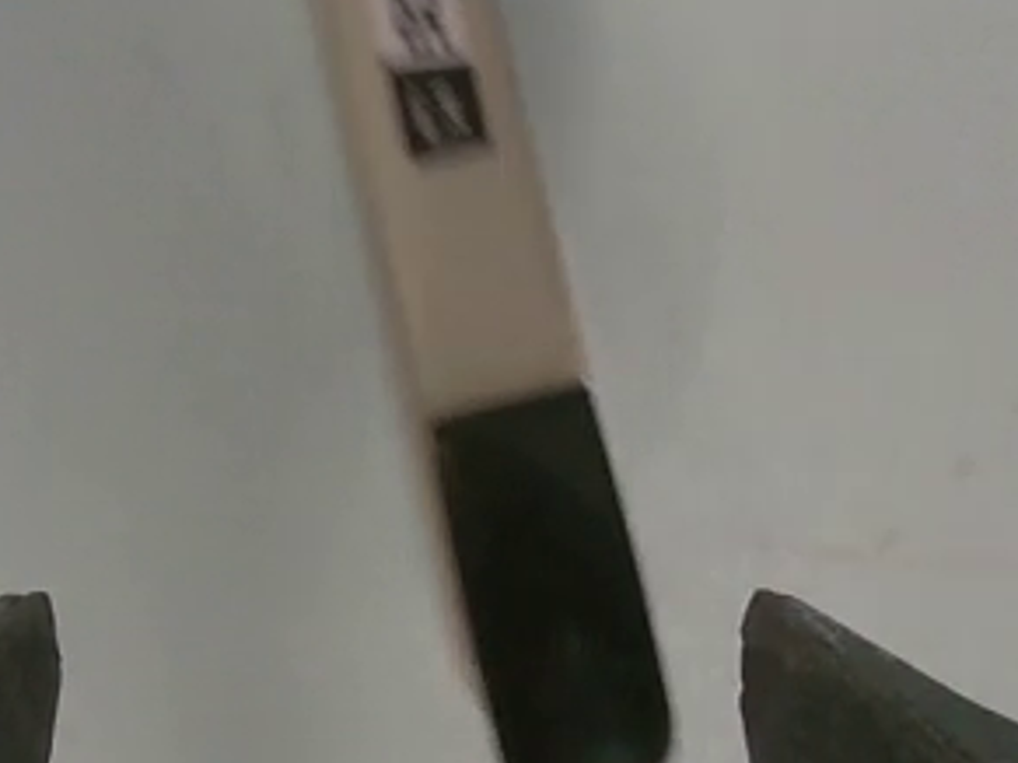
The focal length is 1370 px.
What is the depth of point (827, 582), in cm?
26.1
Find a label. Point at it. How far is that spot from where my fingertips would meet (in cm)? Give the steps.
Where the fingertips would meet: pixel (393, 623), depth ≈ 14.9 cm
Label: pixel (425, 47), depth ≈ 20.7 cm
Ahead = object depth - fingertip depth = 20.7 - 14.9 = 5.8 cm
Right of the fingertips ≈ 0.4 cm
Down from the fingertips ≈ -8.1 cm
Straight-line distance = sqrt(ahead^2 + right^2 + down^2) = sqrt(5.8^2 + 0.4^2 + (-8.1)^2) = 10.0 cm
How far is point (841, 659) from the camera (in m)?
0.12
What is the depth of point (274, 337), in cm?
25.5
